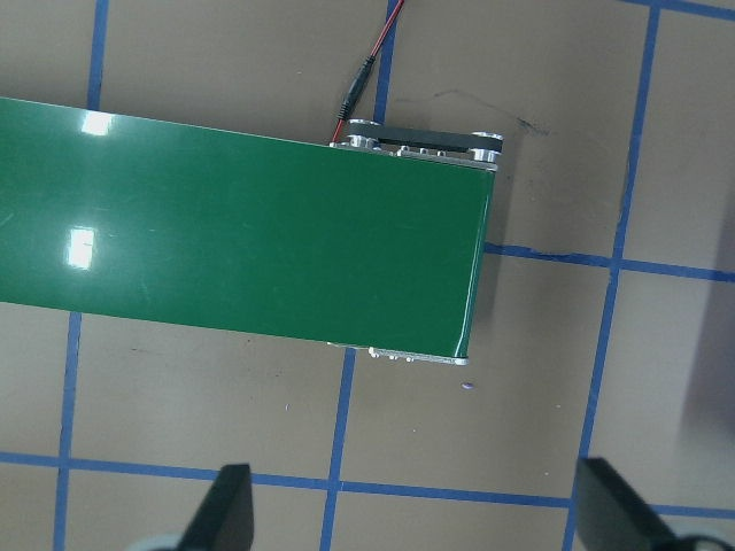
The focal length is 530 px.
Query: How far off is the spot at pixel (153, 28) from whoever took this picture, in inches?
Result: 17.6 inches.
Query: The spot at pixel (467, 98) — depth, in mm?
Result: 473 millimeters.
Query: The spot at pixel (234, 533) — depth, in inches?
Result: 5.0 inches.
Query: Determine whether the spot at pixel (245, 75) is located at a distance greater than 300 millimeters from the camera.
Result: Yep.
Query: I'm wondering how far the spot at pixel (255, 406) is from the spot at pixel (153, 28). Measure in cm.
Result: 34.1 centimeters.
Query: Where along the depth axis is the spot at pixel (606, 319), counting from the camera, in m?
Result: 0.505 meters.
